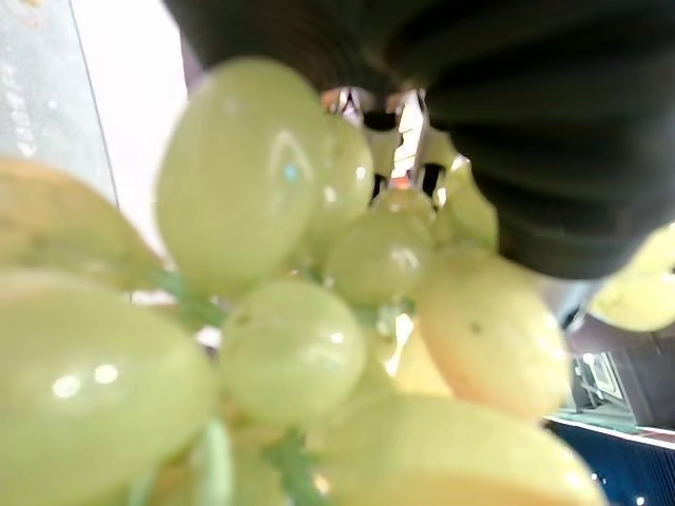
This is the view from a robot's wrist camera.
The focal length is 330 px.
camera-to-spot at (343, 370) distance	69 millimeters
the spot at (344, 338) z-depth	70 millimeters
deeper of the spot at (45, 290) and the spot at (372, 291)	the spot at (372, 291)
camera-to-spot at (249, 336) distance	67 millimeters
